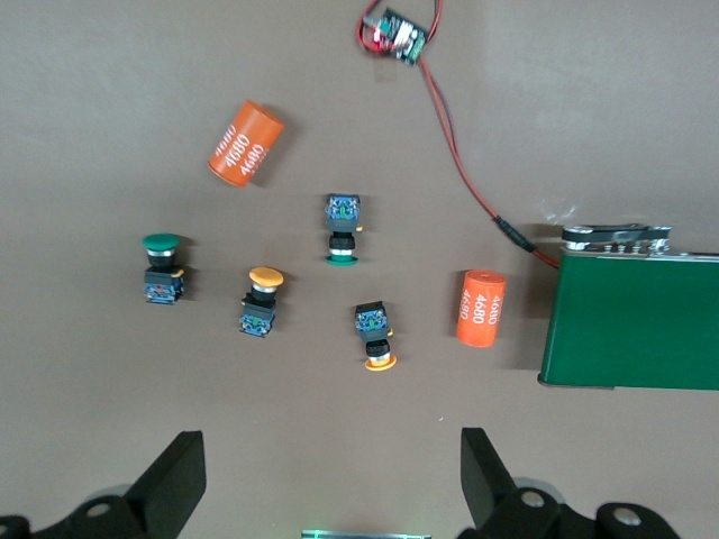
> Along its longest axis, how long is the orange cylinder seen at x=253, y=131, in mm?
About 82 millimeters.
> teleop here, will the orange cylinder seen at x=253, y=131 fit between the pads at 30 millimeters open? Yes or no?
no
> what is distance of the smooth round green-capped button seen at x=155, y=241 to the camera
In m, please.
Somewhere near 0.489 meters.
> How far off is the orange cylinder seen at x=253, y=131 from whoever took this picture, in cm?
Around 43.4 centimeters.
